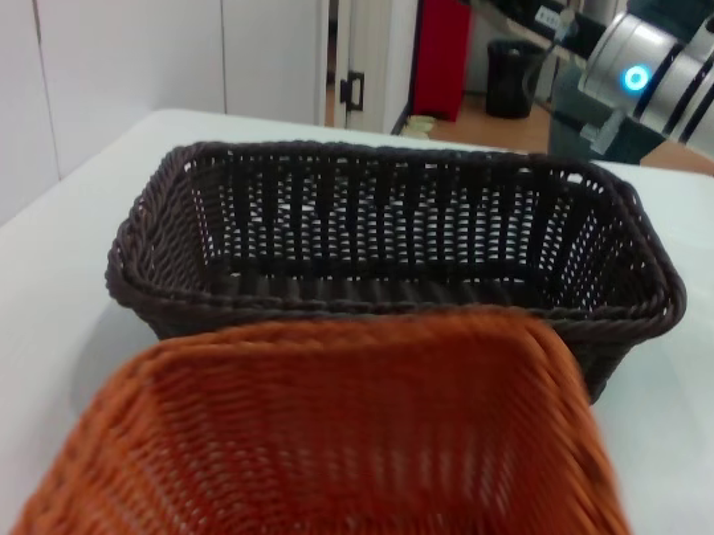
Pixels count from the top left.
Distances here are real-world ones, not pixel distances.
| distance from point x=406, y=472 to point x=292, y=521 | 0.059 metres. |
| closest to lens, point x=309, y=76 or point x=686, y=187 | Point x=686, y=187. |
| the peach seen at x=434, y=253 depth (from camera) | No peach in view. |
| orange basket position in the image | x=325, y=466 |
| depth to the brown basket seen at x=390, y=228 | 0.545 metres. |
